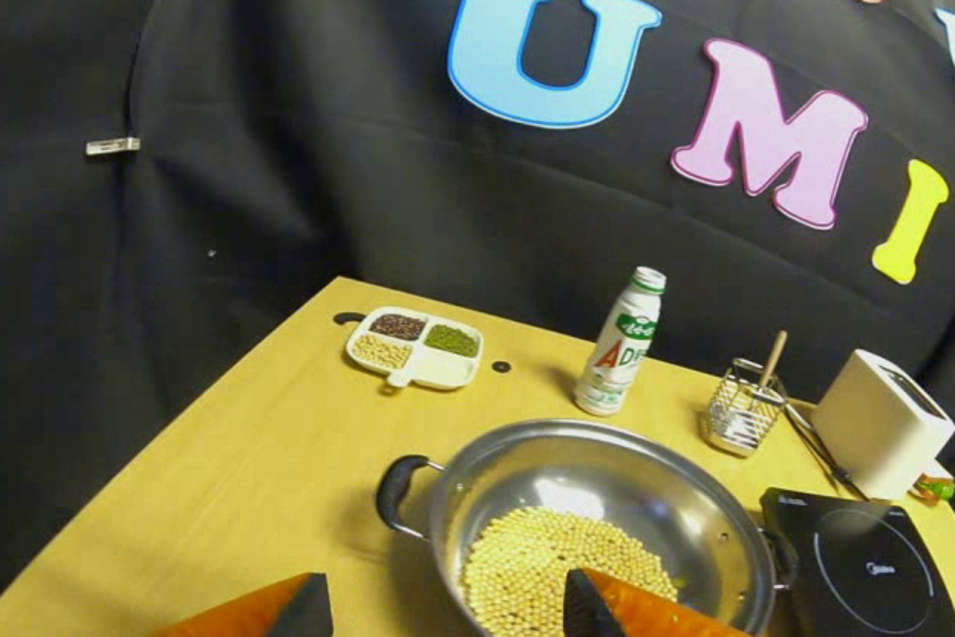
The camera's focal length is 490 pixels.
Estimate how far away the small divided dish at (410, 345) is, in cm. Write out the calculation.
True size: about 16.6 cm
Edge pixels: (352, 333), (477, 368)
Size in the image = sqrt((477 - 352)^2 + (368 - 333)^2) = 130 px
Depth = focal length * true size / size in the image = 490 * 16.6 / 130 = 62.6 cm
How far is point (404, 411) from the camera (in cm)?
51.9
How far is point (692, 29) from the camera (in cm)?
57.6
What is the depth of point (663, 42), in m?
0.595
